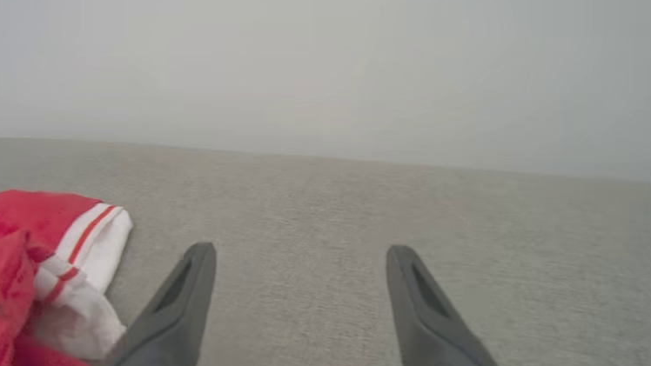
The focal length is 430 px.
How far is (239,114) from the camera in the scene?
581 mm

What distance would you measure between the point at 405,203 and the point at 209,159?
0.20 meters

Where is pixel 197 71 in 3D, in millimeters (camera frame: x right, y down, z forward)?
(-168, -147, 559)

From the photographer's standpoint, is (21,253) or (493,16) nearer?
(21,253)

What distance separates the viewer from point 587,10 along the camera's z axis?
446mm

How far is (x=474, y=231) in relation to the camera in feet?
0.99

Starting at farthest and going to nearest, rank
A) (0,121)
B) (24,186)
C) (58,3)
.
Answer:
(0,121), (58,3), (24,186)

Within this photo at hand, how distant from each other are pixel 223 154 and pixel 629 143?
453mm

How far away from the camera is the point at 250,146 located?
605mm

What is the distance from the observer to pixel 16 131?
68.4 centimetres

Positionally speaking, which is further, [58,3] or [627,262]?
[58,3]

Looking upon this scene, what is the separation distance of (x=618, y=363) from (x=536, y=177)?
18.5cm

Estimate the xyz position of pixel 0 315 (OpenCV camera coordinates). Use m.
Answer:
(-0.131, 0.054, 0.163)

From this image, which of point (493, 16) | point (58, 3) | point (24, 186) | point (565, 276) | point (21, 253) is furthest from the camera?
point (58, 3)

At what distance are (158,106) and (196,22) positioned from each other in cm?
14.2

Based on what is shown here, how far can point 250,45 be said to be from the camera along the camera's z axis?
1.729 ft

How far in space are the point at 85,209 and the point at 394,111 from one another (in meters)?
0.37

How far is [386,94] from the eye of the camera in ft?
1.74

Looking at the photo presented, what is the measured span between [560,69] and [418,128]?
0.532ft

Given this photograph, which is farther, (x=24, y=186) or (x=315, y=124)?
(x=315, y=124)

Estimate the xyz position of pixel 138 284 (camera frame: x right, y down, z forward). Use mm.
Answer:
(-118, 65, 265)

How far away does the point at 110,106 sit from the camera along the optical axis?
24.28 inches

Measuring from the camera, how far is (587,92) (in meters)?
0.49
